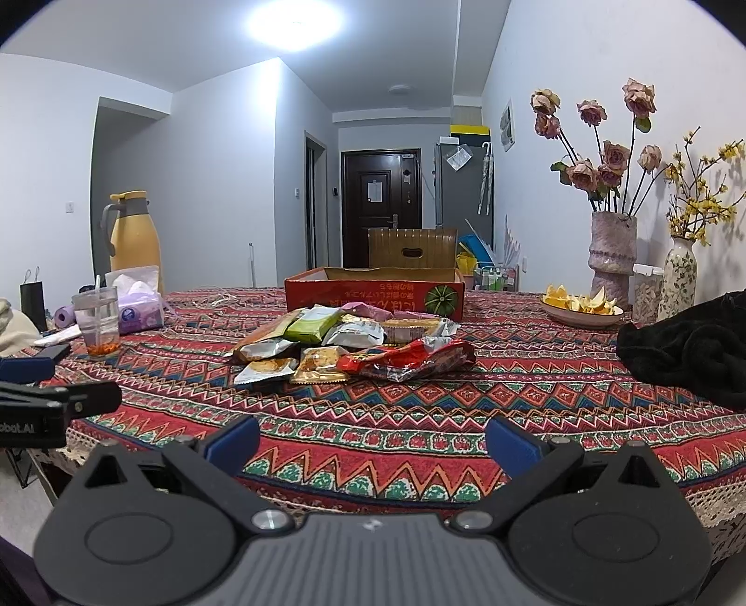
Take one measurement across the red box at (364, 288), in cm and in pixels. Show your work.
Actual span ≈ 32.3 cm
Edges: (285, 284), (463, 295)
Span in pixels = √((463 − 285)² + (295 − 284)²) = 178 px
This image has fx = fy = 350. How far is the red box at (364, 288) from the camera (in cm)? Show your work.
Depth = focal length × actual span / span in pixels = 350 × 32.3 / 178 = 63.5 cm
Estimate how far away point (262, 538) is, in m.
0.050
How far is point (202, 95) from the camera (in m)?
2.606
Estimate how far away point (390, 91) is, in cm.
351.8
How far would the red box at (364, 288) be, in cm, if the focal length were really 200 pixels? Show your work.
Depth = focal length × actual span / span in pixels = 200 × 32.3 / 178 = 36.3 cm
